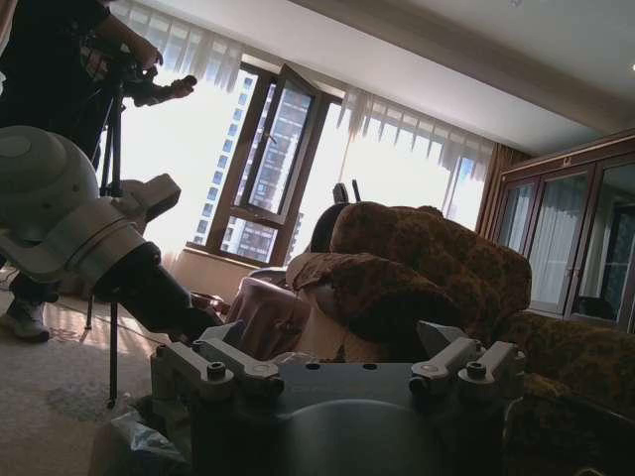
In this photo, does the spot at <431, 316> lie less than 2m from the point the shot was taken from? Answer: yes
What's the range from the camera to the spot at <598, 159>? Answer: 2.58m
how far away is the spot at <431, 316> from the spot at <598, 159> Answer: 2.43m
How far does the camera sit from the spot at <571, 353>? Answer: 1.28m
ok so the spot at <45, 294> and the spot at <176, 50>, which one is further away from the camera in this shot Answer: the spot at <176, 50>
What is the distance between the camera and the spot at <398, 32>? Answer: 2.62m
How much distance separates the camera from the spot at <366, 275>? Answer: 0.95m
